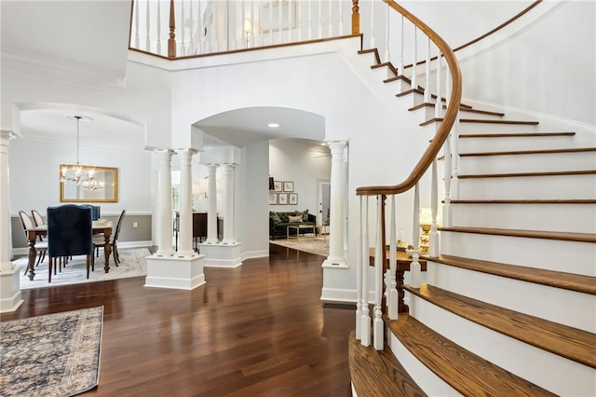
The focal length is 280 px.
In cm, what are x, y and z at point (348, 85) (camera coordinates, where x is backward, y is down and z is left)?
(-325, -130, -58)

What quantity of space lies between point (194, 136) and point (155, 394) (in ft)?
9.89

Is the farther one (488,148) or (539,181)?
(488,148)

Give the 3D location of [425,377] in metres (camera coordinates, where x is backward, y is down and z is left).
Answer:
(-1.29, 0.82, -0.58)

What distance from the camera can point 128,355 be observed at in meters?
2.11

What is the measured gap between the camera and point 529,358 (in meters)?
1.09

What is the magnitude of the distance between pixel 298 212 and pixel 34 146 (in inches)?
275

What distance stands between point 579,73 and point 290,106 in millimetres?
2743

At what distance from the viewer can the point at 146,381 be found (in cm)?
180

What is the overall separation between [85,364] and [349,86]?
345 centimetres

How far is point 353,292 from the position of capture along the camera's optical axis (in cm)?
327

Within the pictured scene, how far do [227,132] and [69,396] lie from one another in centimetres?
360

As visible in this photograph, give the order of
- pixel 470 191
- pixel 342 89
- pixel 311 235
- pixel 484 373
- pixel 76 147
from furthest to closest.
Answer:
pixel 311 235 → pixel 76 147 → pixel 342 89 → pixel 470 191 → pixel 484 373

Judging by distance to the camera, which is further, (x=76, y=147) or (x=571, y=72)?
(x=76, y=147)

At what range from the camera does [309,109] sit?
3.39 meters

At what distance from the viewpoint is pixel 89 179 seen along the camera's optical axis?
21.1ft

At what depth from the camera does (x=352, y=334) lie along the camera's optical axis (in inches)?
73.4

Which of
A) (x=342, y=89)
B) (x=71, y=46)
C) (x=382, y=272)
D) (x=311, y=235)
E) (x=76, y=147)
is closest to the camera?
(x=382, y=272)

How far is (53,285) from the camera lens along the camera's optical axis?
152 inches

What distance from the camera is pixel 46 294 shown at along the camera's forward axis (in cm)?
352

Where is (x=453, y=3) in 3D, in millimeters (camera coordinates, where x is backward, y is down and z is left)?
(-3723, -2567, -2053)

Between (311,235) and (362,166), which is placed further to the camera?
(311,235)

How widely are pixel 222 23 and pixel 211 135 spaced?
80.1 inches
